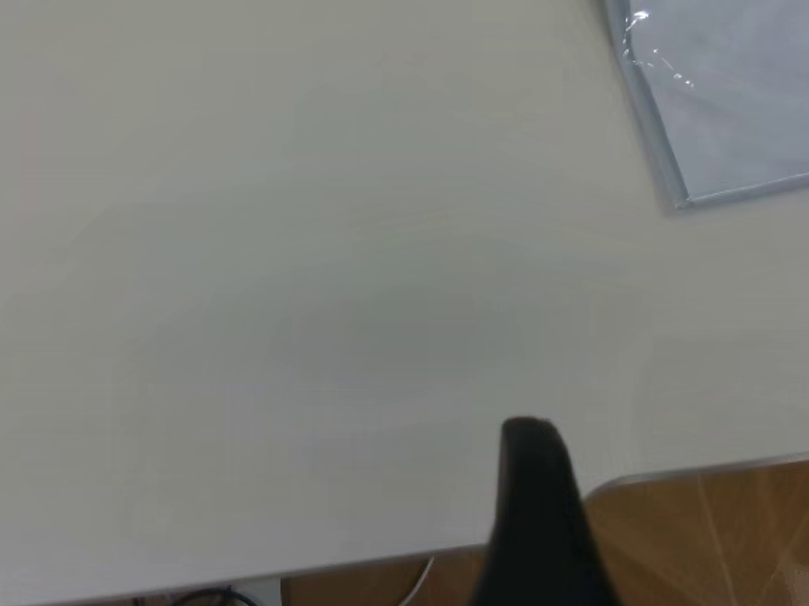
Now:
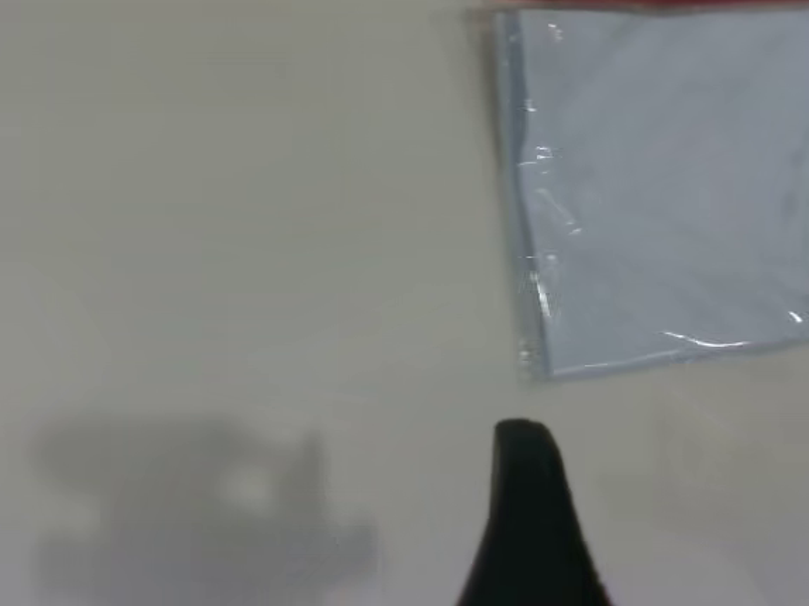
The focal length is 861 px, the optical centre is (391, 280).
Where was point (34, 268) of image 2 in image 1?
[233, 162]
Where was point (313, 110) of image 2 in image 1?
[443, 28]
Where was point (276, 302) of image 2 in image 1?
[427, 167]
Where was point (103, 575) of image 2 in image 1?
[301, 379]
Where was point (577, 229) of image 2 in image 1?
[693, 82]
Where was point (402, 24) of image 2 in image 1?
out of view
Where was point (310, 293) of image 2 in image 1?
[455, 158]
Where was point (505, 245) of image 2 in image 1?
[626, 104]
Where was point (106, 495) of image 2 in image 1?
[299, 319]
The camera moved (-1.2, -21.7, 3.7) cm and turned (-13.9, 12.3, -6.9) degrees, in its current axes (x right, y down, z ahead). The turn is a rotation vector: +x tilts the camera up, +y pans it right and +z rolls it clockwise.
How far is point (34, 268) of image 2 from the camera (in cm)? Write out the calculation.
In image 1: (233, 162)
Lens distortion: small
Without the rotation = (233, 162) rotated by (13.9, -12.3, 6.9) degrees = (43, -113)
Shift in y = -113 - 268 = -381 px
Pixels from centre = -113 - 280 = -393 px
Depth = (focal length * move down - pixels from centre * move ahead) / shift = (861 * (-21.7) - (-393) * 3.7) / (-381) = (-18683.7 - (-1454.1)) / (-381) = -17229.6 / (-381) = 45.2 cm
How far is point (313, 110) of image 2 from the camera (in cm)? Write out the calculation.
In image 1: (443, 28)
Lens distortion: small
Without the rotation = (443, 28) rotated by (13.9, -12.3, 6.9) degrees = (299, -227)
Shift in y = -227 - 110 = -337 px
Pixels from centre = -227 - 280 = -507 px
Depth = (focal length * move down - pixels from centre * move ahead) / shift = (861 * (-21.7) - (-507) * 3.7) / (-337) = (-18683.7 - (-1875.9)) / (-337) = -16807.8 / (-337) = 49.9 cm
